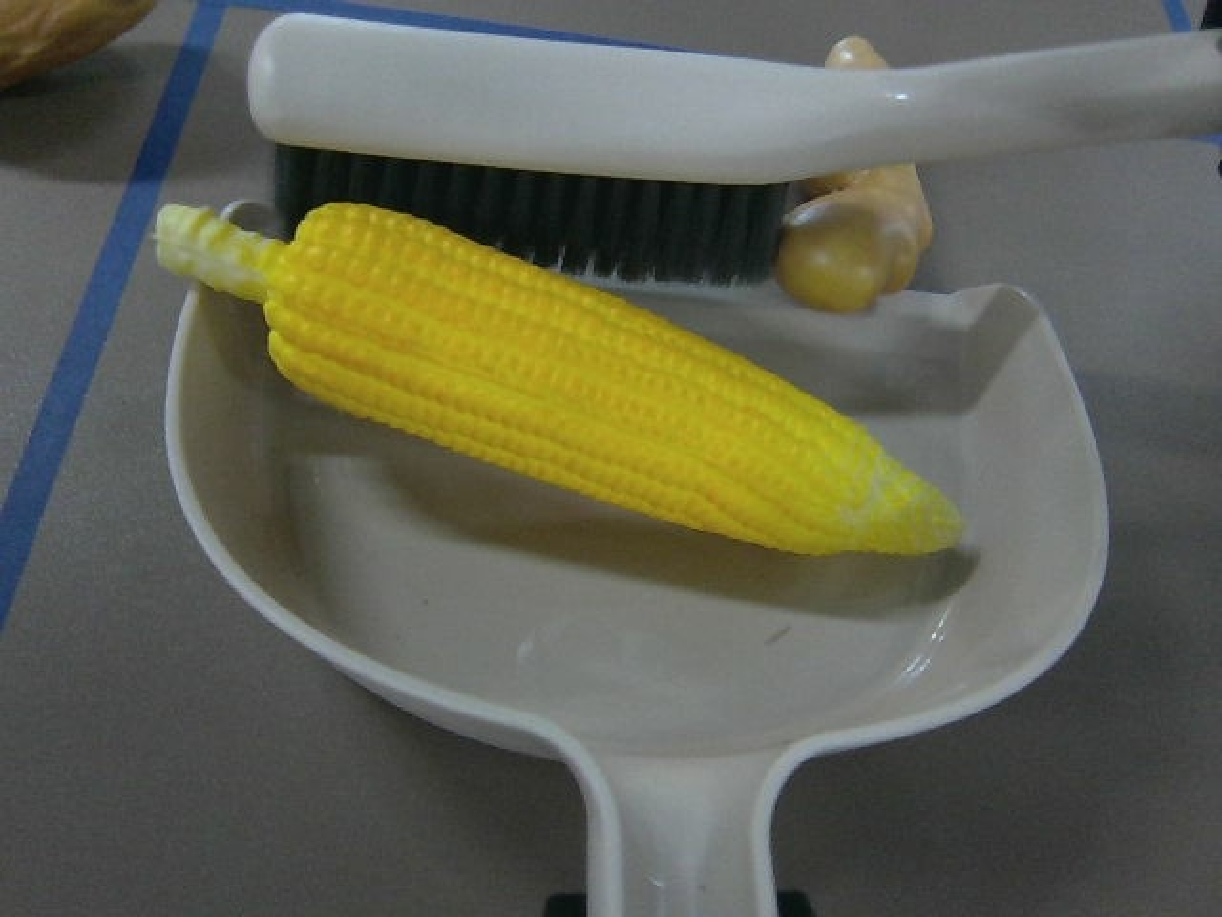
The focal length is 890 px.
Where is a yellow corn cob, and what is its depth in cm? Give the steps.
Location: (409, 325)
Opposite edges: (157, 226), (954, 541)
Size in pixels = √((954 − 157)² + (541 − 226)²) = 857 px
Real size ≈ 21.1 cm
Depth = focal length × real size ÷ size in pixels = 890 × 21.1 ÷ 857 = 21.9 cm
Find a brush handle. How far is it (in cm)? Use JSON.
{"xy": [337, 85], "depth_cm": 18.8}
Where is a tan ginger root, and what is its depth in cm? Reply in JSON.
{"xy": [854, 243], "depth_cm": 26.3}
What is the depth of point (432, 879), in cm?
19.9
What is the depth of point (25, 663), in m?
0.208
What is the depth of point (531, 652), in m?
0.221
